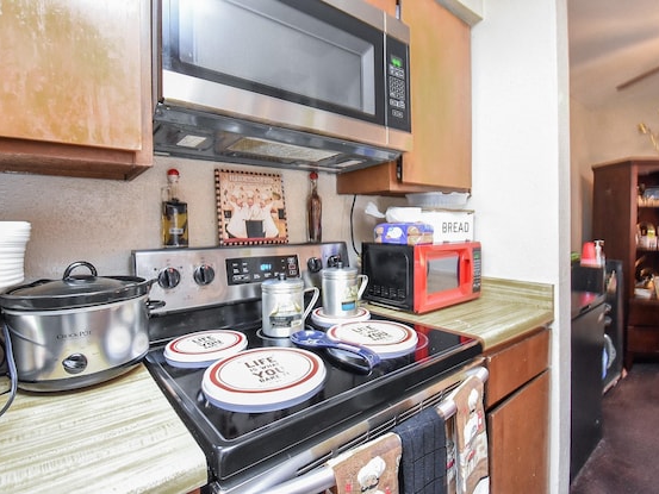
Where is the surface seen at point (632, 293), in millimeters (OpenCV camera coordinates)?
(2464, 378, 2832)

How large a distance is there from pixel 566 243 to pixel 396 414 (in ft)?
3.22

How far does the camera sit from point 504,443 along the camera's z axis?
97cm

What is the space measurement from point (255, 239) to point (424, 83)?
2.59 feet

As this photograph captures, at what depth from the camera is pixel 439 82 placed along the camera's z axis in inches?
48.5

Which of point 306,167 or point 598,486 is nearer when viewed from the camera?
point 306,167

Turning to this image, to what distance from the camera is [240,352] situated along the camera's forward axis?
0.73m

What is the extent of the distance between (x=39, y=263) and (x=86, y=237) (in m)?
0.11

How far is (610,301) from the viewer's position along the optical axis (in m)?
2.37

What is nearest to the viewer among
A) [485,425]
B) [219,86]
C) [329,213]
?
[219,86]

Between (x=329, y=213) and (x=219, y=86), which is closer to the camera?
(x=219, y=86)

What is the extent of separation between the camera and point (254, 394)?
0.54 m

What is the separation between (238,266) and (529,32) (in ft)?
4.33

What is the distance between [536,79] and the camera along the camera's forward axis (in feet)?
4.03

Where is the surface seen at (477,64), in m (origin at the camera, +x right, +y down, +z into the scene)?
(0.60, -0.74, 1.40)

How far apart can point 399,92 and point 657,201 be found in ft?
10.3

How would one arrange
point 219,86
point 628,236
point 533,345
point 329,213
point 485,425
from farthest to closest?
point 628,236 → point 329,213 → point 533,345 → point 485,425 → point 219,86

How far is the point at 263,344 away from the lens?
836mm

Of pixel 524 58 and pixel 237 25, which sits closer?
pixel 237 25

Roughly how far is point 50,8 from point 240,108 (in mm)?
340

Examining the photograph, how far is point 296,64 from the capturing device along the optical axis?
2.73ft

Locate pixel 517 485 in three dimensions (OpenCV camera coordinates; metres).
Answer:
(0.57, 0.72, 1.04)

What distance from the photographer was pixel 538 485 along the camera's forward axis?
1154 millimetres
